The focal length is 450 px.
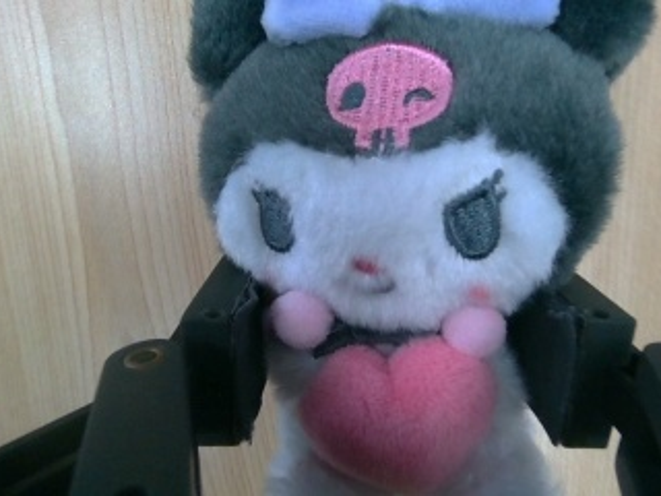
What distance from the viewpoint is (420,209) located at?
0.070m

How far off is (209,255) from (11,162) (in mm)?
75

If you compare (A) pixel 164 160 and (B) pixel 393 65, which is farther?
(A) pixel 164 160

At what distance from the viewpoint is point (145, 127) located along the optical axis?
0.153 m

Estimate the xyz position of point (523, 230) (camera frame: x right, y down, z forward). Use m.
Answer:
(0.031, -0.003, 0.071)

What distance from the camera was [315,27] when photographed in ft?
0.222

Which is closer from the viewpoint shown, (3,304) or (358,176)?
(358,176)

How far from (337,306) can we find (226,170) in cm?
3.0

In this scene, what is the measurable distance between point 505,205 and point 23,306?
169 millimetres

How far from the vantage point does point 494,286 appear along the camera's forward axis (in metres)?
0.075

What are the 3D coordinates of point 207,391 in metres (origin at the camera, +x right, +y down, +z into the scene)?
(-0.020, 0.023, 0.074)

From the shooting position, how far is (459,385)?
72 millimetres

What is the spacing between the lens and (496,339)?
77mm

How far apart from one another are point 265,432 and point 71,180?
11.2 cm

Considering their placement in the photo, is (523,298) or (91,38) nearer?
(523,298)

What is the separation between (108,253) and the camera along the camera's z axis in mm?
159

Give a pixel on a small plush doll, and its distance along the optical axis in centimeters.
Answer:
(387,238), 7.2 centimeters

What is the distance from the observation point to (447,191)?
6.9cm
